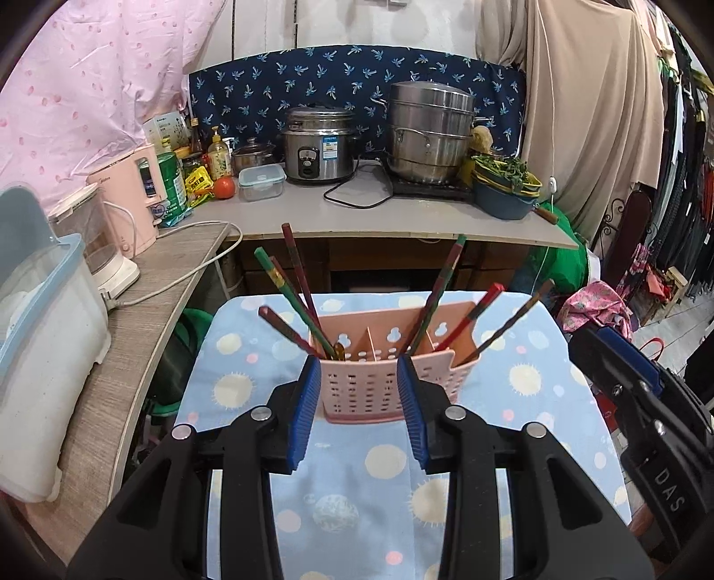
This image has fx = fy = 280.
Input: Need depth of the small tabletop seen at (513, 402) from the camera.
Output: 33.9 centimetres.
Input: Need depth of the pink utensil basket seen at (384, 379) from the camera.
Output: 26.3 centimetres.
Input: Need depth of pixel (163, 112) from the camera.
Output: 71.3 centimetres.
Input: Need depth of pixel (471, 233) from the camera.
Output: 67.6 centimetres.
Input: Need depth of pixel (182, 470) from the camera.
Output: 4.9 centimetres.
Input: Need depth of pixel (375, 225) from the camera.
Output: 66.7 centimetres.
